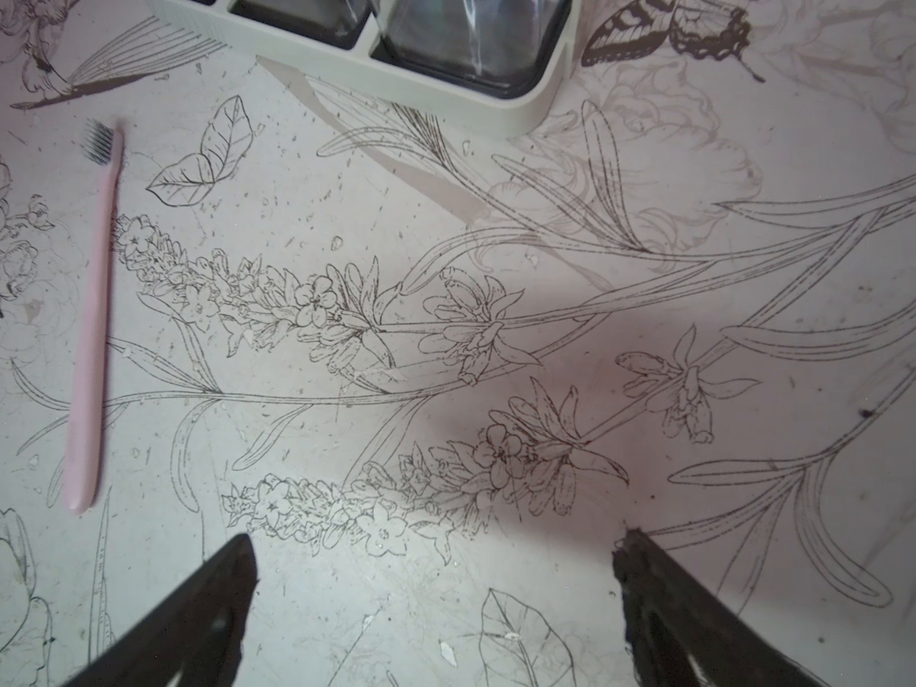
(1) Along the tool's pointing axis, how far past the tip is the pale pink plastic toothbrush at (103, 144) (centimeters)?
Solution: 15.4
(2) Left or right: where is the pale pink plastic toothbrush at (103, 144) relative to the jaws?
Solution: left
